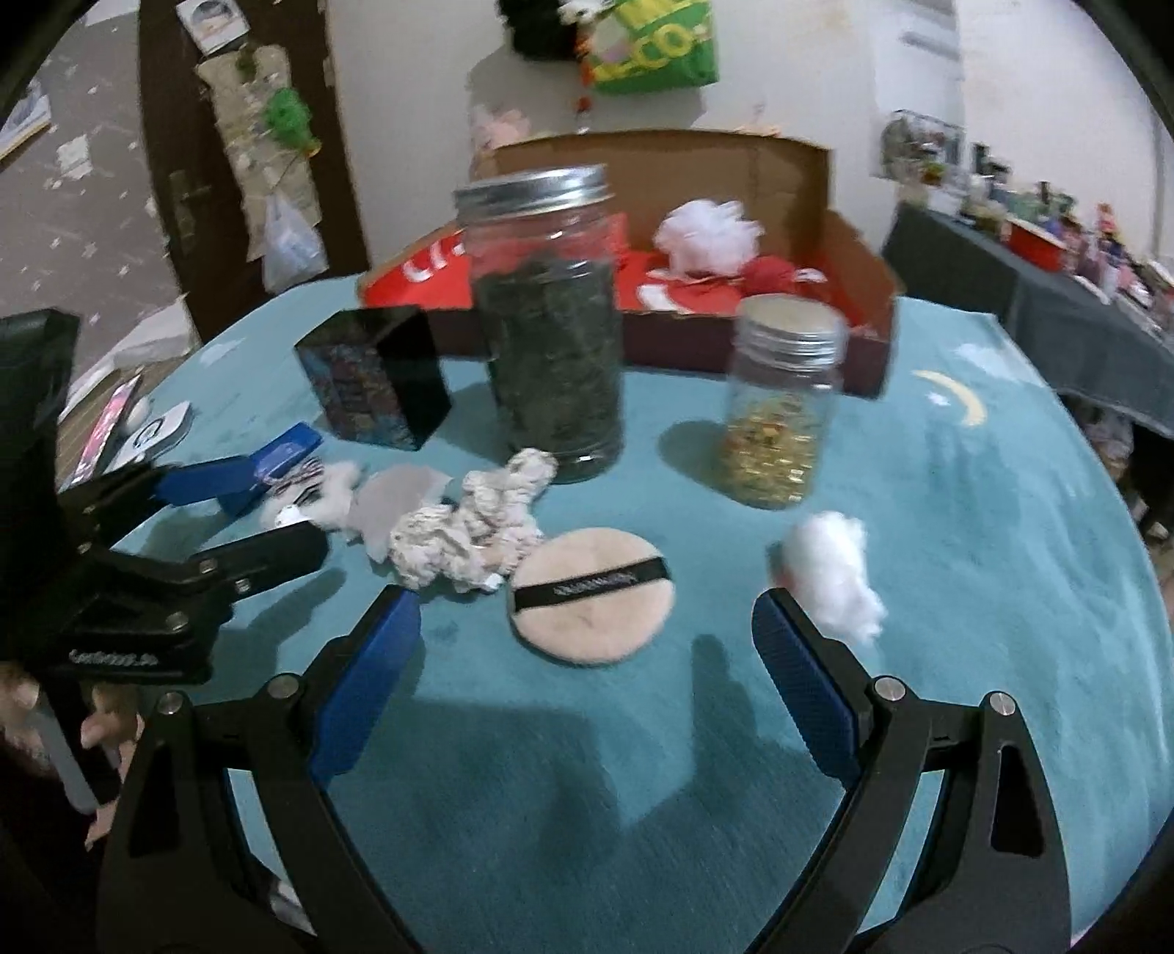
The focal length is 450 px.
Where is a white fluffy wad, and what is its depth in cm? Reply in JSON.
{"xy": [703, 236], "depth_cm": 34.7}
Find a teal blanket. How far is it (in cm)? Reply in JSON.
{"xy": [527, 803], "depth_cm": 10.2}
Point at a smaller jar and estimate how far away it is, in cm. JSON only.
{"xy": [789, 343], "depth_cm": 13.4}
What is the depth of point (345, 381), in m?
0.208
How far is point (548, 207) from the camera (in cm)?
12.5
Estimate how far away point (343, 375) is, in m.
0.205
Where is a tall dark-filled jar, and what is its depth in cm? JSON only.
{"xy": [536, 230], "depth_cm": 13.0}
